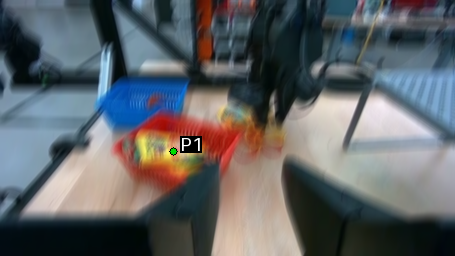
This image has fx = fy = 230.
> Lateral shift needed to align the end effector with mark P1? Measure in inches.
3.4 inches to the left
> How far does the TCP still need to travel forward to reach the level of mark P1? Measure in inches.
7.4 inches
